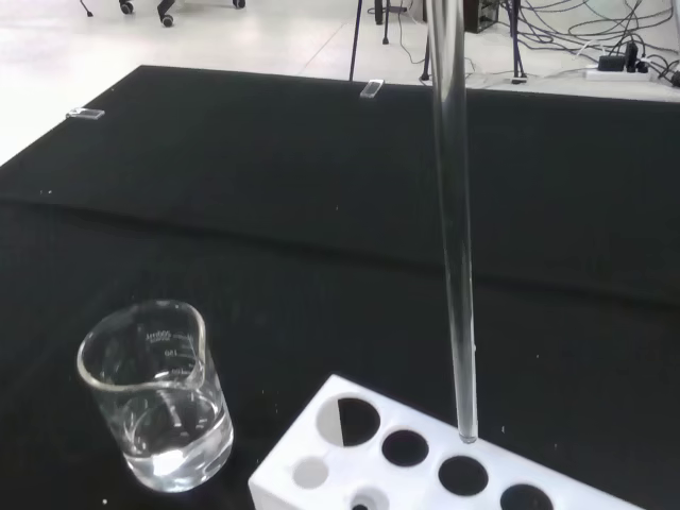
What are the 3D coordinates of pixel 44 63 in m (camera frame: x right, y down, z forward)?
(-1.355, -0.877, 2.973)

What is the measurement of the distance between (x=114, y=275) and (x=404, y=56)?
238.2 cm

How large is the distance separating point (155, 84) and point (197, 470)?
0.628 m

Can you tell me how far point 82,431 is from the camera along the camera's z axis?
434 mm

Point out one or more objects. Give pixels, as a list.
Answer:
- beaker (157, 400)

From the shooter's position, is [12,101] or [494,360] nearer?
[494,360]

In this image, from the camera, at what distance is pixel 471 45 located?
9.383 feet

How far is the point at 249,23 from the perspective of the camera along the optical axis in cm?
316.4

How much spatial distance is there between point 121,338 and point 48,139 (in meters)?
0.483

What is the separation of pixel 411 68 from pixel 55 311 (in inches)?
91.13

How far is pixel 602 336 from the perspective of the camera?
466mm

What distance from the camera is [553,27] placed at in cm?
294.9

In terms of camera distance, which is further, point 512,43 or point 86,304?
point 512,43

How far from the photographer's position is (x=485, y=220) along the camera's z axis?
0.584 meters

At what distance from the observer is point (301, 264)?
0.554m

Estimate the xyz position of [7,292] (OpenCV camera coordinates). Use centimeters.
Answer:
(-28.2, 3.1, 55.2)

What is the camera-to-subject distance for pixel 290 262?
21.91 inches

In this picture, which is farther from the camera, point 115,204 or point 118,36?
point 118,36
